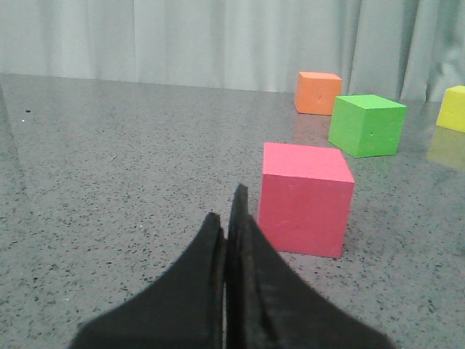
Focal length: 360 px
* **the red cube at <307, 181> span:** 8.2 centimetres
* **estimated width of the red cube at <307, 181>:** 5.8 centimetres
